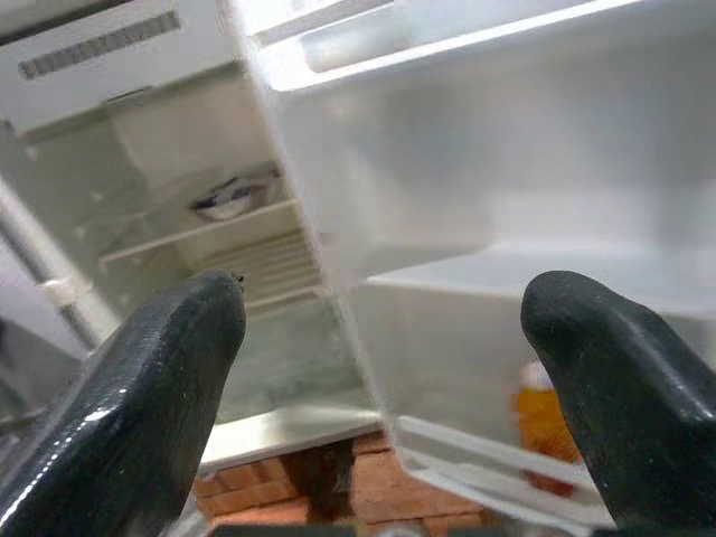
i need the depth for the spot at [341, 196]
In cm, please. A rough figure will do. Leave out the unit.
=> 49
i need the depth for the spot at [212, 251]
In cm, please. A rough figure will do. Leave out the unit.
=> 100
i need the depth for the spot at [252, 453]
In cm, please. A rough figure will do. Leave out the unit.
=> 85
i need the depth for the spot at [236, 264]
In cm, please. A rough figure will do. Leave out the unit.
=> 94
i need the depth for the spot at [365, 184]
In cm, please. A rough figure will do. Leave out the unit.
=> 50
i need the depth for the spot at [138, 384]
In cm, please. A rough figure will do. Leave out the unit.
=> 6
